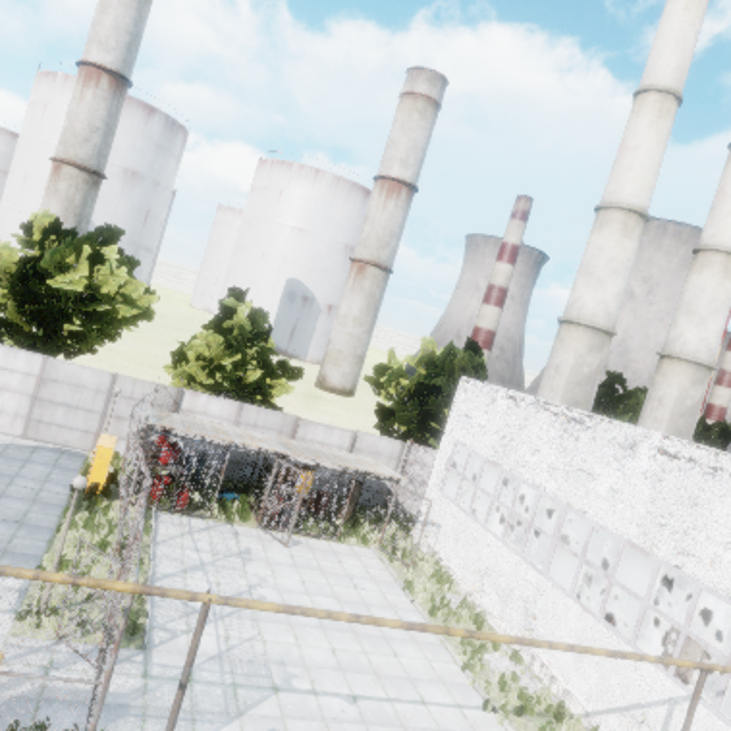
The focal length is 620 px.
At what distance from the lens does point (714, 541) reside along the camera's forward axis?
1511cm

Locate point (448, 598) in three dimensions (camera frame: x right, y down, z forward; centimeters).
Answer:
(303, 858, 2302)

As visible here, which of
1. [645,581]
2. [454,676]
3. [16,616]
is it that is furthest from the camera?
[645,581]

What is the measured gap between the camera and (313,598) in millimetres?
19904

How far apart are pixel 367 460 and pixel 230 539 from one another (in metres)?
8.04

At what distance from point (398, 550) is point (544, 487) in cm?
781

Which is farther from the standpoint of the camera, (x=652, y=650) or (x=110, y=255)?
(x=110, y=255)

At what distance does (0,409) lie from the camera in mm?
26237

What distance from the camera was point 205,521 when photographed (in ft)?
77.5

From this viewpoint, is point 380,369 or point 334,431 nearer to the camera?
point 334,431

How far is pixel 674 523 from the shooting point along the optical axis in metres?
16.3

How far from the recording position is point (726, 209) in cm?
3367

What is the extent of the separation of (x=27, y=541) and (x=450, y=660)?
42.5ft

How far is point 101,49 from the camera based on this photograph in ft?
214

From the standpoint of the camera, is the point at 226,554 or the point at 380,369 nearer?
the point at 226,554

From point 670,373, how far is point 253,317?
2275 cm

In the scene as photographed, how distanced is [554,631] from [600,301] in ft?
57.8

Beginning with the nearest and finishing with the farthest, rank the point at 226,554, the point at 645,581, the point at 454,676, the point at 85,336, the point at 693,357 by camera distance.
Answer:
the point at 454,676
the point at 226,554
the point at 645,581
the point at 85,336
the point at 693,357

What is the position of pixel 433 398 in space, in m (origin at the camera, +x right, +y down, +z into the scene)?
(3.67, 1.78, 33.90)

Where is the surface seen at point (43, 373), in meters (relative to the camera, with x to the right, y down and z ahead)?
(-13.91, 0.32, 26.42)

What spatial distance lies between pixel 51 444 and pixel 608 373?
3128 cm

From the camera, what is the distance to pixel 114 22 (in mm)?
65008

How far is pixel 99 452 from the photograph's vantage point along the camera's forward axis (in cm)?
2200
